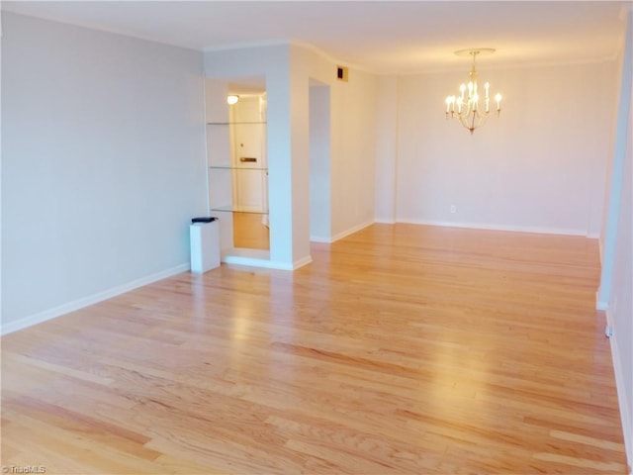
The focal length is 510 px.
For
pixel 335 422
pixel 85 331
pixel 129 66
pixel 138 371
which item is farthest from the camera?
pixel 129 66

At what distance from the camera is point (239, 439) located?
7.92 ft

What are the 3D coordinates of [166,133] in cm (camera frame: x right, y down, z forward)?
(-148, -103, 502)

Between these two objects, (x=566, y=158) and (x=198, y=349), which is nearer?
(x=198, y=349)

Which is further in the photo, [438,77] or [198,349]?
[438,77]

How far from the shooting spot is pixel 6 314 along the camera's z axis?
12.2ft

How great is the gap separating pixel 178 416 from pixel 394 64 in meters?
5.62

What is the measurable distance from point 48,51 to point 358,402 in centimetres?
339

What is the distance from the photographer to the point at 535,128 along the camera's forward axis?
7254 millimetres

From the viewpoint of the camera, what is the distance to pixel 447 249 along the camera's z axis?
6.42 m

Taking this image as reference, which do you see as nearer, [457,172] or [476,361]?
[476,361]

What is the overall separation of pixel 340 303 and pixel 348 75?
3709mm

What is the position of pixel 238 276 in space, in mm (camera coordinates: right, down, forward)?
(-802, 404, 5234)

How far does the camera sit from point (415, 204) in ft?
27.1

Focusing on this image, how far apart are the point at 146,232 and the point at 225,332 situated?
171 cm

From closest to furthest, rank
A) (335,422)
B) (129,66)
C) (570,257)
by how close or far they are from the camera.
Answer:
(335,422), (129,66), (570,257)

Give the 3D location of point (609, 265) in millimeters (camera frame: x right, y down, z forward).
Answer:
(2327, 224, 4020)

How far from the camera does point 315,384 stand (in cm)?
294

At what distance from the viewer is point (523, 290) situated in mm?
4711

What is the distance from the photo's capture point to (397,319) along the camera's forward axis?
399cm

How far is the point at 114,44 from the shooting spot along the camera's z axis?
4.36 metres

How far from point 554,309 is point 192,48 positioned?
425 centimetres

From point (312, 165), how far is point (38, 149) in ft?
11.7
